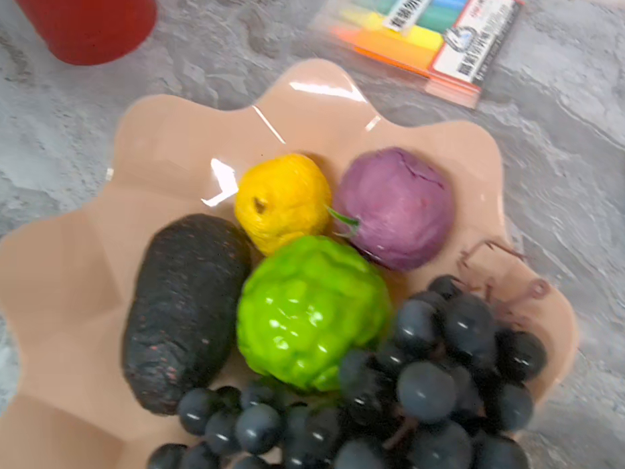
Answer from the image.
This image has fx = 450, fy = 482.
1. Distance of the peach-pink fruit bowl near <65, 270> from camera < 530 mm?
yes
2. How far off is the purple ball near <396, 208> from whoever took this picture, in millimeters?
198 mm
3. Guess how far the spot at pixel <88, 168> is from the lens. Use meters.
0.330 m
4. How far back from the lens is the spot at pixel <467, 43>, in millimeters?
320 mm
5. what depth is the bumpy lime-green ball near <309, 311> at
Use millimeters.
181 mm
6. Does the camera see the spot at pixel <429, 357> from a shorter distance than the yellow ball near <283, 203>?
yes
